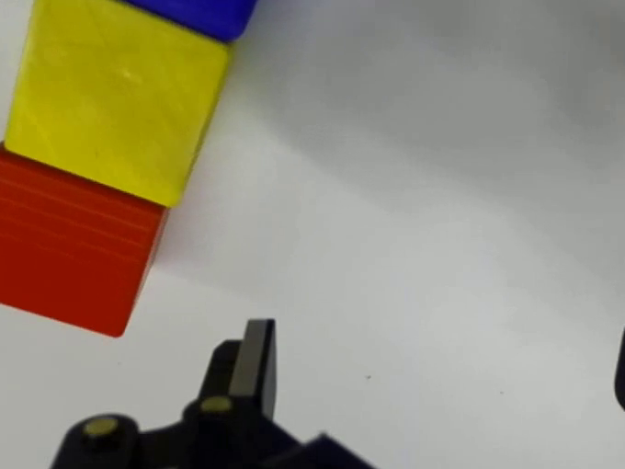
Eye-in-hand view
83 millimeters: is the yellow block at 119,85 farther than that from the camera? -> Yes.
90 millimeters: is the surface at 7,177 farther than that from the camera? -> Yes.
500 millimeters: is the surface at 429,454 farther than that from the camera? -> No.
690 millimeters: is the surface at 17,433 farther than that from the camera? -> No.
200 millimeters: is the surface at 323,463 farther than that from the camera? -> No.
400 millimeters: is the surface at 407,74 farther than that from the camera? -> No.
